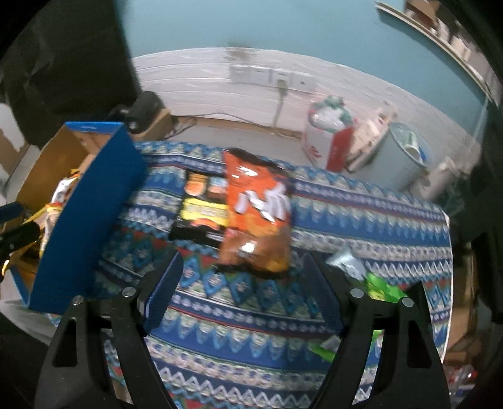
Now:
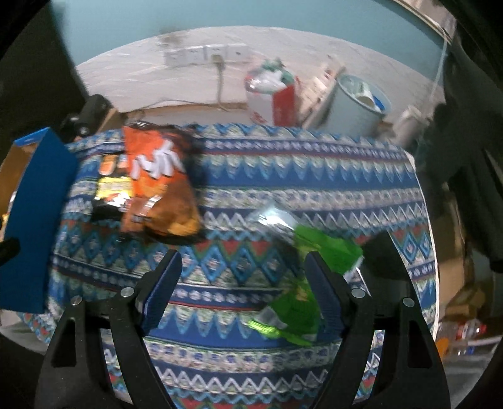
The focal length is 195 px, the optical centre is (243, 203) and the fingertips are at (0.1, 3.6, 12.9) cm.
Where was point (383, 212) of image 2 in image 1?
[421, 266]
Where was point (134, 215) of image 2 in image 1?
[239, 250]
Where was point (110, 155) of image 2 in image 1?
[197, 174]
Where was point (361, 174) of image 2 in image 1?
[410, 231]
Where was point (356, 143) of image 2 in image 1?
[410, 203]
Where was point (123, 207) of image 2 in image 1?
[214, 235]
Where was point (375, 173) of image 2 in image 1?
[420, 231]
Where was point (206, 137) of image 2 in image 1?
[296, 178]
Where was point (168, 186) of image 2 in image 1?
[279, 229]
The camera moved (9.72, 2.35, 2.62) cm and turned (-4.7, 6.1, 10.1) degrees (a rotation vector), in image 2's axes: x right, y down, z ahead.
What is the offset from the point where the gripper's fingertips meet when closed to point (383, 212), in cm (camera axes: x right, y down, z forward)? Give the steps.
In image 1: (421, 266)
Lens distortion: too large to triangulate
Depth by eye ~ 24.1 cm
Right of the camera ~ 21.3 cm
Down from the camera ~ 1.4 cm
Offset = (right, down, depth) - fingertips = (21.3, 1.4, 24.1) - (0.1, 3.6, 12.9) = (21.2, -2.2, 11.2) cm
Between the fingers? no
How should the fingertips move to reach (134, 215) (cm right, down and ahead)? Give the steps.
In image 1: (239, 250)
Lens distortion: too large to triangulate
Depth by eye ~ 18.5 cm
Right of the camera ~ -11.7 cm
Down from the camera ~ 1.3 cm
Offset = (right, down, depth) - fingertips = (-11.7, 1.3, 18.5) - (0.1, 3.6, 12.9) = (-11.8, -2.3, 5.6) cm
Between the fingers? no
